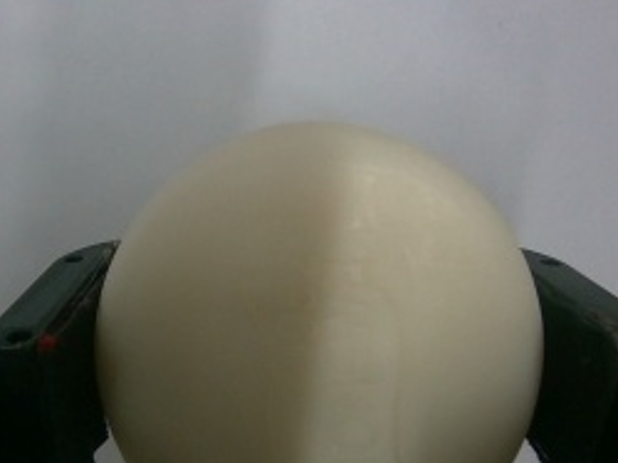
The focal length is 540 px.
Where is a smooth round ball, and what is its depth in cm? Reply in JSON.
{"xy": [322, 328], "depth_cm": 6.2}
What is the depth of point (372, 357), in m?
0.062
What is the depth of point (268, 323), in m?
0.063
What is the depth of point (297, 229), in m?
0.062
